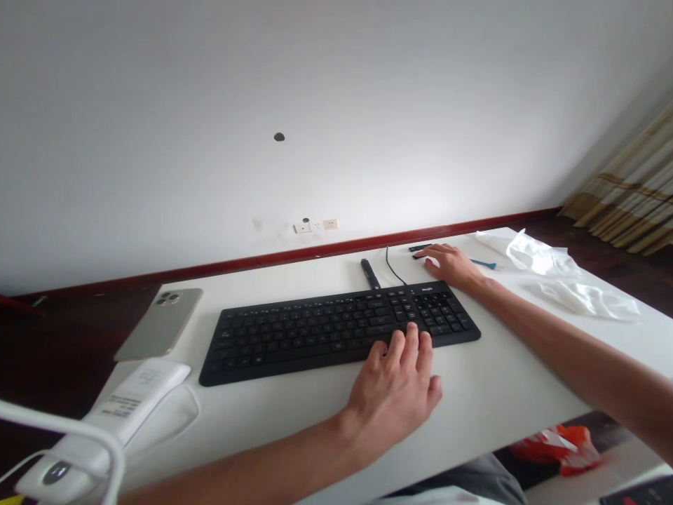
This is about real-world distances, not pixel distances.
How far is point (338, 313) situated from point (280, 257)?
1.378 metres

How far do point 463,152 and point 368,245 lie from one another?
97.3 centimetres

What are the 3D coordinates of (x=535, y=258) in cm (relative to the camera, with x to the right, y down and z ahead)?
(45.1, 1.8, 44.0)

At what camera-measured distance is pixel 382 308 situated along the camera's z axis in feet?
1.246

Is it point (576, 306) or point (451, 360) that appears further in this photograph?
point (576, 306)

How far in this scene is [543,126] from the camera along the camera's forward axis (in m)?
1.094

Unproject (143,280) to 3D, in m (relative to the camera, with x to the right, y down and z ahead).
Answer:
(-1.071, 0.205, 1.354)

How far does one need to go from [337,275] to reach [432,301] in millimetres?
208

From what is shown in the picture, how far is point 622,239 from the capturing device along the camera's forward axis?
53.44 inches

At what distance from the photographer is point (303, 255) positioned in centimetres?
174.0

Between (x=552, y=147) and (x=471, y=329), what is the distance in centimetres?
169.3

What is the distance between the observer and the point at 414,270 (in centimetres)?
46.5

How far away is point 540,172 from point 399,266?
5.199 feet

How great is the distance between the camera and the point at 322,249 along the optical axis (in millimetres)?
1718

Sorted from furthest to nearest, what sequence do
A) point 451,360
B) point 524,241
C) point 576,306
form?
point 524,241 → point 576,306 → point 451,360

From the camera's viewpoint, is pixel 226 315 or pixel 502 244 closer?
pixel 226 315

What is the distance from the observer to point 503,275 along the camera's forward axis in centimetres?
43.3

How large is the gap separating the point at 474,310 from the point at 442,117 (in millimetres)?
1449

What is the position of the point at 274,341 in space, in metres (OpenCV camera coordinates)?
(-0.095, 0.185, 0.358)

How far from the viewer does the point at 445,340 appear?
0.322 m

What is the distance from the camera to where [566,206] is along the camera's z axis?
1593mm

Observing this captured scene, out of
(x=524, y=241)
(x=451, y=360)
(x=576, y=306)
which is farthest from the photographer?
(x=524, y=241)
